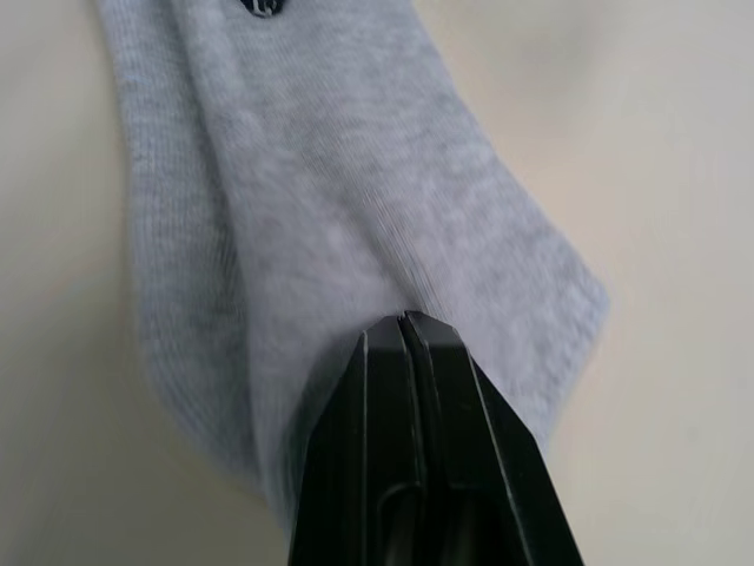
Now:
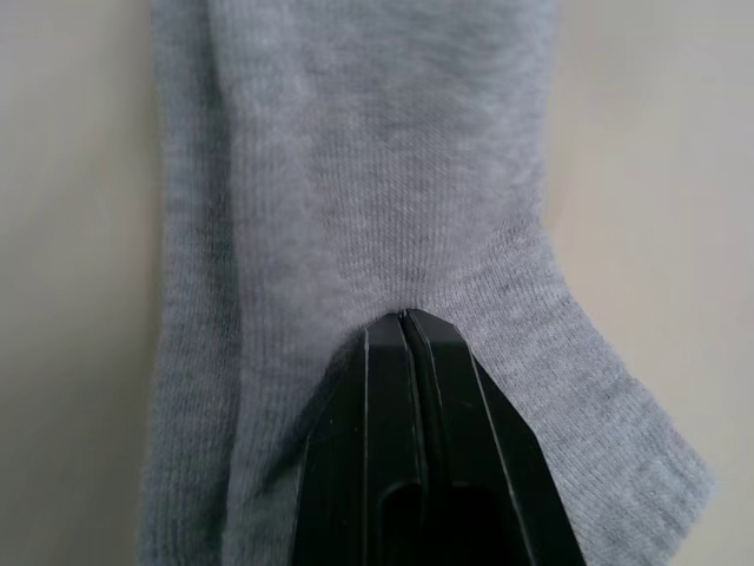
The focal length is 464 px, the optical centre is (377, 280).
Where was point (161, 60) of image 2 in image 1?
out of view
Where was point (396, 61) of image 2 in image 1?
out of view
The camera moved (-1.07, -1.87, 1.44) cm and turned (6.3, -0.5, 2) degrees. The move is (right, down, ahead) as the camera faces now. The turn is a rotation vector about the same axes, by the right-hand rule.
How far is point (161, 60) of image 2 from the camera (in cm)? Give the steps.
Same point in image 1: out of view, so can't triangulate
Depth by eye: about 7.5 cm
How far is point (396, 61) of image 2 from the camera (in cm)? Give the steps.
Same point in image 1: out of view, so can't triangulate
Depth by eye: about 8.2 cm
